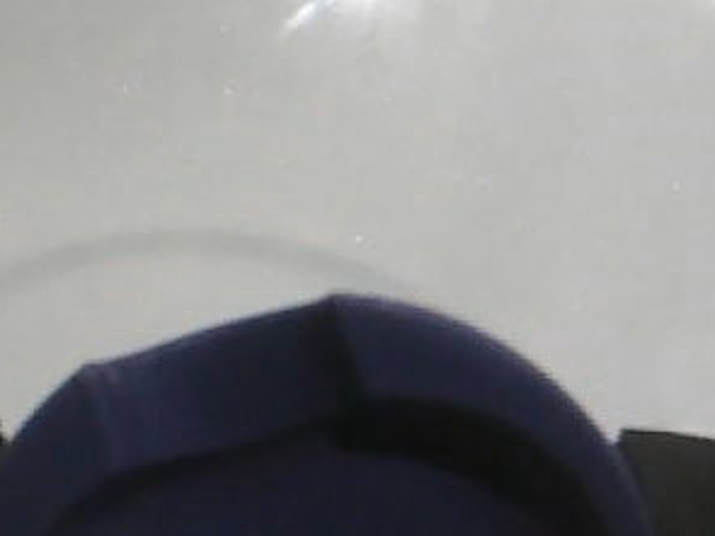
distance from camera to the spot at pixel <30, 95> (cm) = 24
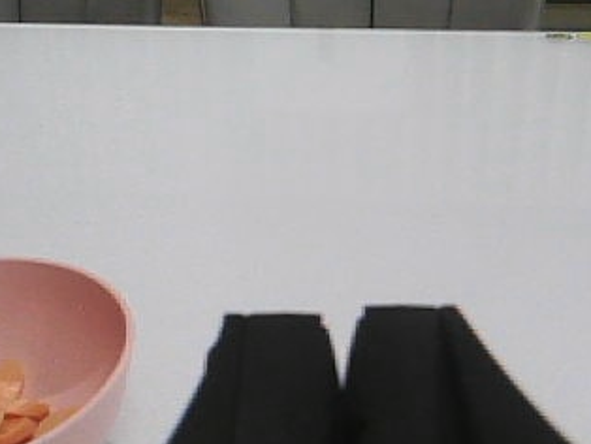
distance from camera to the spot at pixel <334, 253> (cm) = 53
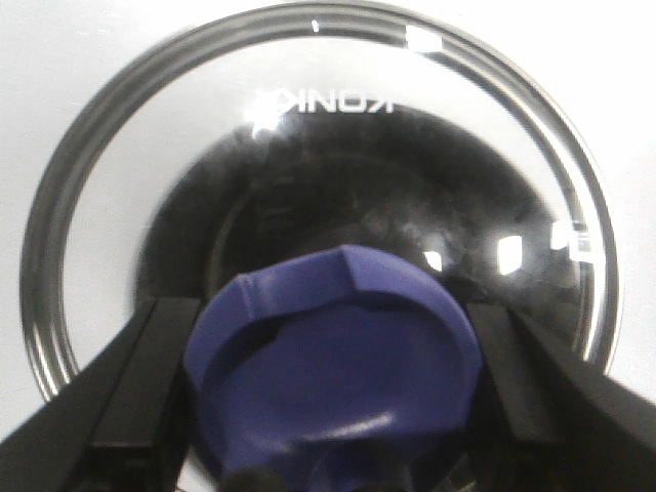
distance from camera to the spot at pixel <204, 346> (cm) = 9
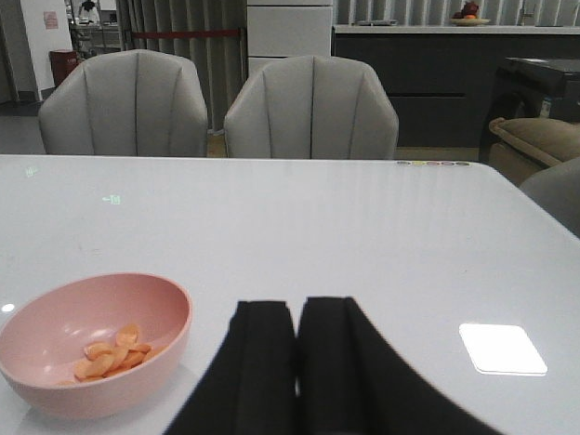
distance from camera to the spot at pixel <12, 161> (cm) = 90
